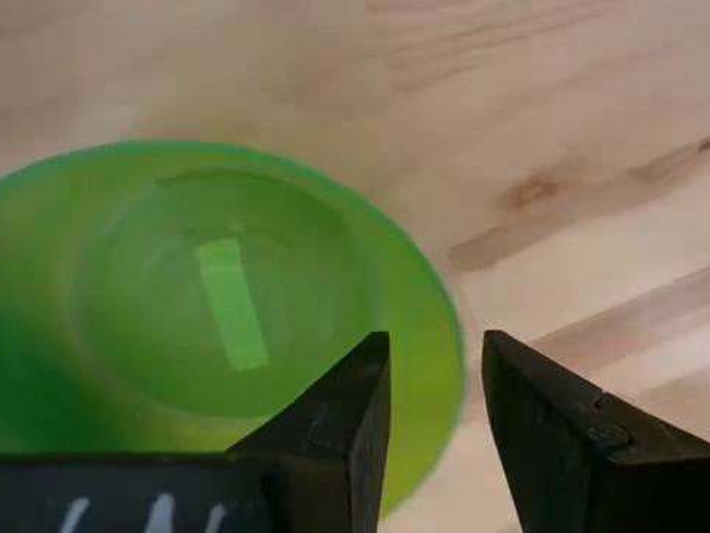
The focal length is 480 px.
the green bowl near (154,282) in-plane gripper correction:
3.0 inches left and 0.3 inches up
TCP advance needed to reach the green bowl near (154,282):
1.0 inches
